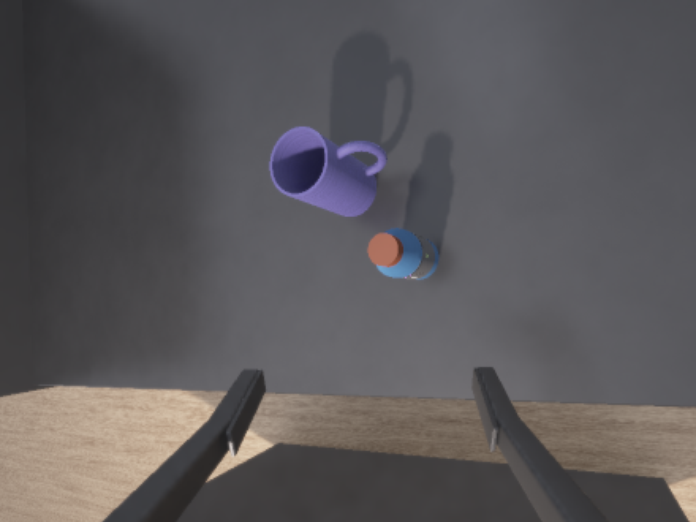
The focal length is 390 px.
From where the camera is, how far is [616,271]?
0.331 metres

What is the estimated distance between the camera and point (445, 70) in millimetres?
435

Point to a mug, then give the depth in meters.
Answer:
[337,179], 0.395 meters

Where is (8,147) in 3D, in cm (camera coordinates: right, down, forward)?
(-60.8, -20.0, 82.9)

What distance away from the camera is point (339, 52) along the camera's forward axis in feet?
1.669

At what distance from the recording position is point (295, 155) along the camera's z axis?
1.413 feet

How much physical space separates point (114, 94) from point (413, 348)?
659 millimetres

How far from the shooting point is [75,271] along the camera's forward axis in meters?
0.753

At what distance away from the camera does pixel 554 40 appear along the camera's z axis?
379 millimetres

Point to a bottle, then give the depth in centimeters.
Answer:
[404,253], 35.4 centimeters

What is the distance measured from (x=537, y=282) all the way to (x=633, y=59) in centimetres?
22.7

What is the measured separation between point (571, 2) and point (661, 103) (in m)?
0.138

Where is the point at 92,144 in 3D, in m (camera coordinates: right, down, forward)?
(-0.423, -0.192, 0.749)

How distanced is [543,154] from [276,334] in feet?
1.273

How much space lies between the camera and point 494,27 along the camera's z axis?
16.19 inches

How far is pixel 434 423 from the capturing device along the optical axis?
107.9 cm
